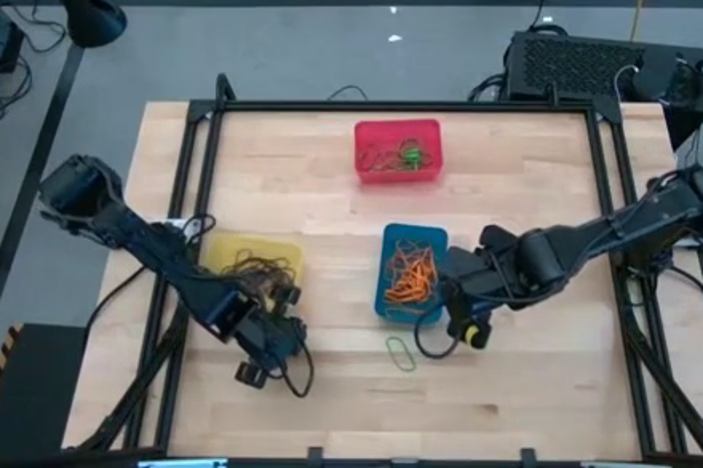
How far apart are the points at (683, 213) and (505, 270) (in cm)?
22.2
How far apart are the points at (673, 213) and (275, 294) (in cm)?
65.0
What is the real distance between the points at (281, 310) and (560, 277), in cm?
52.2
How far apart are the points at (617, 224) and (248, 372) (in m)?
0.629
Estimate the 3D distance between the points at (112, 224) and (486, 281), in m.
0.487
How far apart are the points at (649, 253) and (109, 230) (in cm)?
83.6
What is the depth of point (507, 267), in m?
0.650
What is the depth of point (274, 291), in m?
0.921
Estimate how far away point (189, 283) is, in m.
0.724
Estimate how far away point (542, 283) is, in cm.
62.1
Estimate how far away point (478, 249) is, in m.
0.818
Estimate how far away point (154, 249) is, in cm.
69.2
